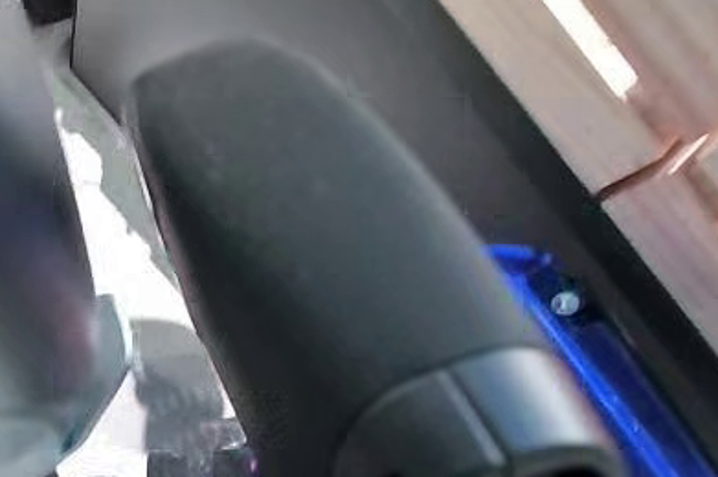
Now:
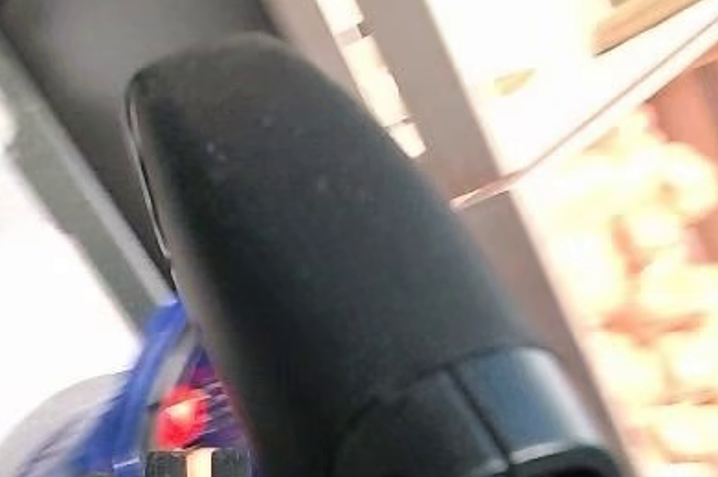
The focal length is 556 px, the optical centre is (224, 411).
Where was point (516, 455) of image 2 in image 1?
on the gripper
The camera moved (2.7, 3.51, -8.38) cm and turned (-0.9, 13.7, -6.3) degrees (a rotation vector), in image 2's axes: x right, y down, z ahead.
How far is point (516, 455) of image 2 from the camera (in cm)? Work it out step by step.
In image 1: it moves with the camera, so can't triangulate
Depth by eye ≈ 5.2 cm
